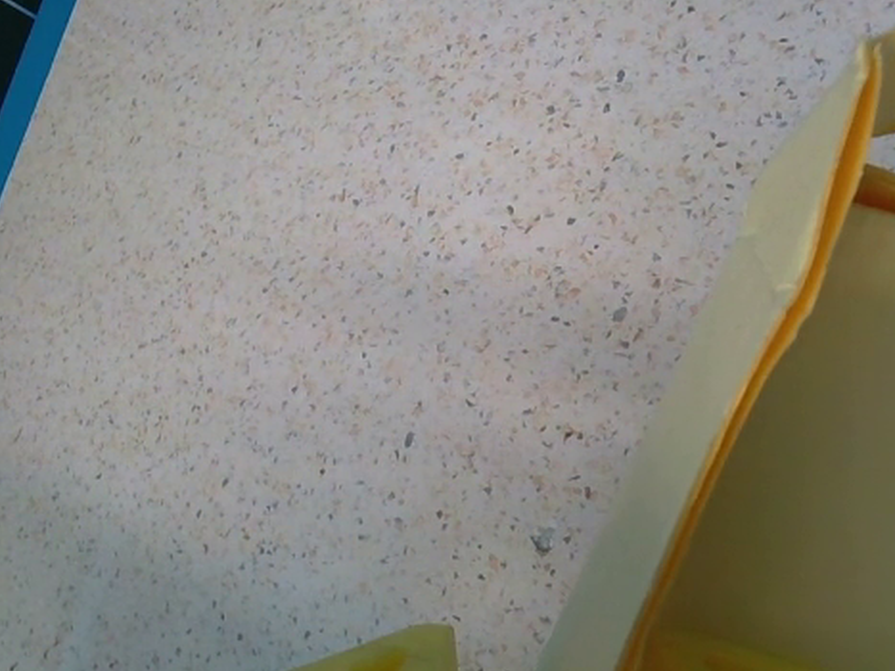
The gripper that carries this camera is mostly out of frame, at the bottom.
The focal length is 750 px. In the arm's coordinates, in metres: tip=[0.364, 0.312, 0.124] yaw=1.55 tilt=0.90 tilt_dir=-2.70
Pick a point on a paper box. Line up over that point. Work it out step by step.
Paper box: at (882, 436)
Spot straight below the gripper: (769, 643)
Gap right in the picture ≈ 0.040 m
Gap up in the picture ≈ 0.025 m
Picture right, in the arm's axes = (cos(yaw), sin(yaw)) = (cos(1.55), sin(1.55)) = (0.021, 1.000)
Picture up, in the arm's axes = (-sin(yaw), cos(yaw)) = (-1.000, 0.021)
Move = gap right · picture right + gap up · picture up = 0.040 · (0.021, 1.000) + 0.025 · (-1.000, 0.021) = (-0.024, 0.041) m
Goal = tip + move = (0.364, 0.312) + (-0.024, 0.041) = (0.340, 0.353) m
Length of the move = √((-0.024)² + 0.041²) = 0.048 m
Already lined up (within 0.02 m)? 0.048 ≥ 0.02, so no
